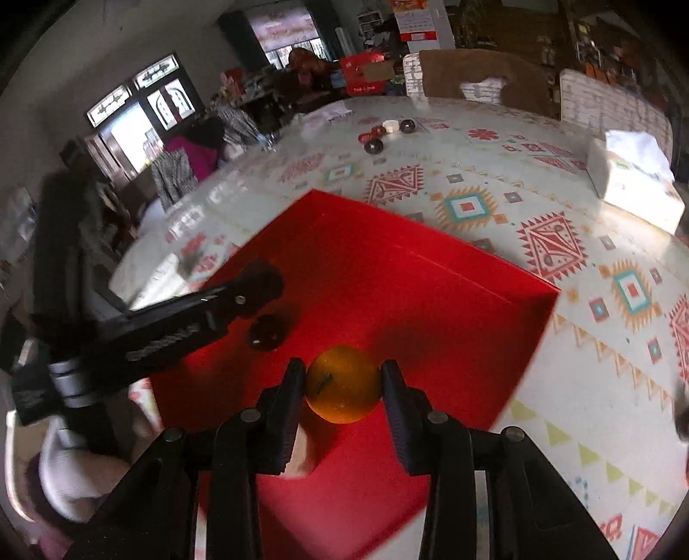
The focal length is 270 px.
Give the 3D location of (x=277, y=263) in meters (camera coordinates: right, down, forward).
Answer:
(-0.060, -0.032, 0.244)

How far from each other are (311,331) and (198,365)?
4.31 inches

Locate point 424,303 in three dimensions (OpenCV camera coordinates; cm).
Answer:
(5.7, 0.4, 17.3)

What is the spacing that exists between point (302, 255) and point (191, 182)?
874mm

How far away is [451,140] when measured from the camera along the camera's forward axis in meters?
0.313

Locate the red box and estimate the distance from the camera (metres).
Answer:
(409,280), 0.188 metres

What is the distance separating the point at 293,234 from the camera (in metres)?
0.255

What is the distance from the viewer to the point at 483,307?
0.514ft

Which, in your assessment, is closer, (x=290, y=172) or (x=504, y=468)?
(x=504, y=468)

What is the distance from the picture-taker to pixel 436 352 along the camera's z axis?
151 mm

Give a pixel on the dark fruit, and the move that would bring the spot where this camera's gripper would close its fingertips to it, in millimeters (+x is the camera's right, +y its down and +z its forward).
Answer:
[267,331], offset (-51, -13, 47)

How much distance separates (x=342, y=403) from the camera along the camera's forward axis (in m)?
0.098

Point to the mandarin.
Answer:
[343, 383]

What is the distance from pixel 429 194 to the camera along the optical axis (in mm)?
248

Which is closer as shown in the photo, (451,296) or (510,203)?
(451,296)

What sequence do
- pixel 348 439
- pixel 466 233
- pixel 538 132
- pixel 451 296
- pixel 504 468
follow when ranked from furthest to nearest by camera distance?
pixel 538 132
pixel 466 233
pixel 451 296
pixel 348 439
pixel 504 468

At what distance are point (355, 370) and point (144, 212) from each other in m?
4.837

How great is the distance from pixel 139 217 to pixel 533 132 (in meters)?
4.656

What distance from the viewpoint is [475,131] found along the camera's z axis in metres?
0.319

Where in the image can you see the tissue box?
(633,185)

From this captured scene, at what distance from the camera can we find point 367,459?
12.6 cm
